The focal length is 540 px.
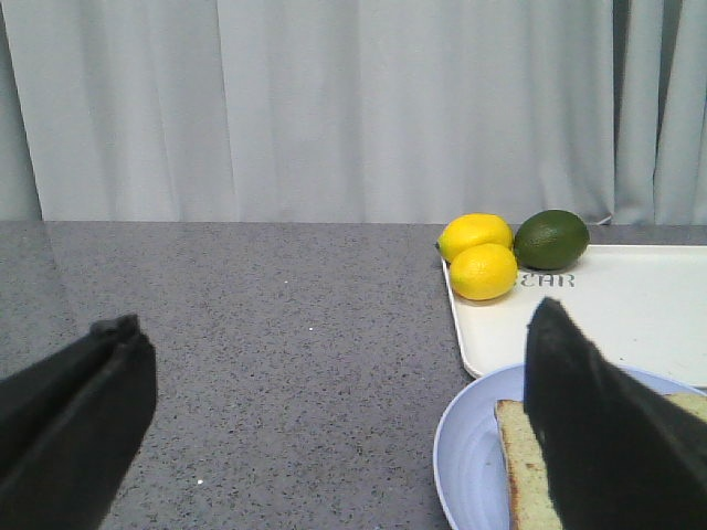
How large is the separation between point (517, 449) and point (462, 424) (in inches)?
1.73

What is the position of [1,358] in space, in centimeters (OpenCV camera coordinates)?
(-31.8, 10.6, 49.3)

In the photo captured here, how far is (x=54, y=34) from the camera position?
0.693 meters

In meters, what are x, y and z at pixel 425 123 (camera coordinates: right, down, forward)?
(0.095, -0.156, 0.719)

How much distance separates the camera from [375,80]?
0.699 meters

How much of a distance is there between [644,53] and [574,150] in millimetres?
137

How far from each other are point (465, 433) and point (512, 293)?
0.240m

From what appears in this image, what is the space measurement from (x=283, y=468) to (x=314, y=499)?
0.034 metres

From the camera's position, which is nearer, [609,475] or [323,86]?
[609,475]

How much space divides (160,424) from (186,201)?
427 millimetres

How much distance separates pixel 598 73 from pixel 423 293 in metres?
0.360

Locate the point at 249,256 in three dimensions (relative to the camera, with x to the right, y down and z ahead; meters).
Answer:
(-0.133, 0.021, 0.684)

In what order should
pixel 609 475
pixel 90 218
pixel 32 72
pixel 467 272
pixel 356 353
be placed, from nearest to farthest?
pixel 609 475
pixel 356 353
pixel 467 272
pixel 32 72
pixel 90 218

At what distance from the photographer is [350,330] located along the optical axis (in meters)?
0.523

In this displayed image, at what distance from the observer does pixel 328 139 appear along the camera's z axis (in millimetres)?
733

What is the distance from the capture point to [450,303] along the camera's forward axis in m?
0.568

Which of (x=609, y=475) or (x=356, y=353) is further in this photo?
(x=356, y=353)

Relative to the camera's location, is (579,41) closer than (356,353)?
No

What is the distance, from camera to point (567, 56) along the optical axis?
67.4cm

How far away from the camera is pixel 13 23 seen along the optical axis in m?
0.690

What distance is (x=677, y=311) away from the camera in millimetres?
545

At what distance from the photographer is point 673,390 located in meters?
0.390

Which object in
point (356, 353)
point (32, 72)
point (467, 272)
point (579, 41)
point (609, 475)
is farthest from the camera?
point (32, 72)
